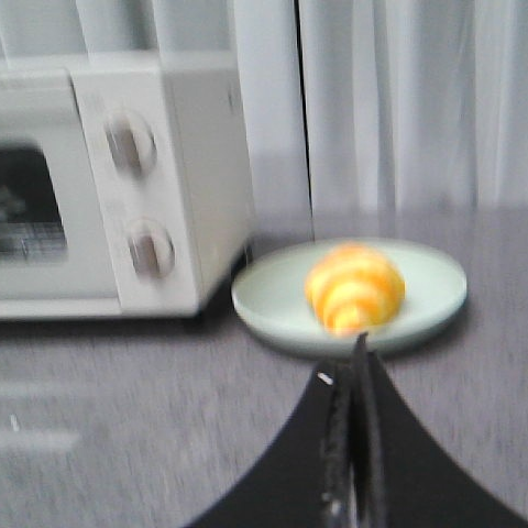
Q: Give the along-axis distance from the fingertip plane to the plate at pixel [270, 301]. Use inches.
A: 13.0 inches.
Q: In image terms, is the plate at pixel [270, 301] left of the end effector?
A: Yes.
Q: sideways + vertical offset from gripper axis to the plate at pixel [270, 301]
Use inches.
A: Left by 2.6 inches, down by 5.4 inches.
